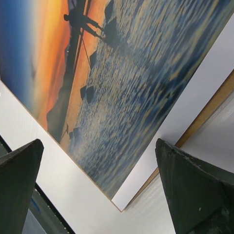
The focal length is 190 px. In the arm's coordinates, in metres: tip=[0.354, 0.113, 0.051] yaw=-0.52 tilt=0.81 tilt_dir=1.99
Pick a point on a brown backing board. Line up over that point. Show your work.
Brown backing board: at (223, 93)
Spot straight below the gripper: (127, 127)
Gap right in the picture ≈ 0.069 m
Gap up in the picture ≈ 0.047 m
Picture right, in the arm's axes = (cos(yaw), sin(yaw)) = (cos(-0.52), sin(-0.52)) = (0.868, -0.497)
Picture up, in the arm's axes = (-sin(yaw), cos(yaw)) = (0.497, 0.868)
Move = gap right × picture right + gap up × picture up = 0.069 × (0.868, -0.497) + 0.047 × (0.497, 0.868) = (0.083, 0.007) m
Goal = tip + move = (0.354, 0.113) + (0.083, 0.007) = (0.437, 0.120) m
Length of the move = √(0.083² + 0.007²) = 0.083 m
Lined up already (within 0.02 m)? 0.083 ≥ 0.02, so no
